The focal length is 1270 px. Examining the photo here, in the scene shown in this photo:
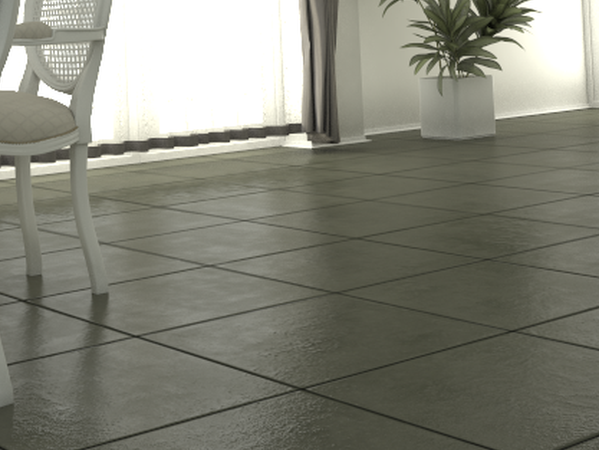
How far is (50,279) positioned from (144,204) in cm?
149

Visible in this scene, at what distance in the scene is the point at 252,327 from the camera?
3.13 metres

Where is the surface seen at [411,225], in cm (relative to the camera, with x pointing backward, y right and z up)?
(-449, 39, 0)

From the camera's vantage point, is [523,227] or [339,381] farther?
[523,227]

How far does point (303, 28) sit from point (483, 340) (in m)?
4.20

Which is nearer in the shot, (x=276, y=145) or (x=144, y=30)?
(x=144, y=30)

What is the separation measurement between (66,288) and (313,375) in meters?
1.20

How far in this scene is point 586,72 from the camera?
30.2ft

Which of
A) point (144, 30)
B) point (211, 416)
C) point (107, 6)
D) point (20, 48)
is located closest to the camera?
point (211, 416)

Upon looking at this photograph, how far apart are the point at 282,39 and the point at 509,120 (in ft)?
7.28

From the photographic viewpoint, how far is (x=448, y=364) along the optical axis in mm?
2732

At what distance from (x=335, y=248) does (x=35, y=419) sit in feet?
5.78

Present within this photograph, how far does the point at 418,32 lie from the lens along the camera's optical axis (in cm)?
814

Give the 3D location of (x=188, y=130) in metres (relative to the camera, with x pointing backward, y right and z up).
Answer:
(-7.05, -0.61, 0.52)

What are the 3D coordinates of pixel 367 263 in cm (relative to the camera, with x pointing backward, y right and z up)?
(-384, 20, -11)

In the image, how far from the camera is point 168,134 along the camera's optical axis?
655 cm

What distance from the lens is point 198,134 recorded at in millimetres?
6747

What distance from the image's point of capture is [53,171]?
6.54m

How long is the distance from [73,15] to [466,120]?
4.06 metres

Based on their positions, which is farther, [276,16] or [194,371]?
[276,16]

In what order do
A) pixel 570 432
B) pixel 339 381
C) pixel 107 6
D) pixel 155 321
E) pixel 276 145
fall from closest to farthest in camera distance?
pixel 570 432
pixel 339 381
pixel 155 321
pixel 107 6
pixel 276 145

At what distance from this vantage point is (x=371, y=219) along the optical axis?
465 cm

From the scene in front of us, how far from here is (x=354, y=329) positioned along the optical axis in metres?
3.05
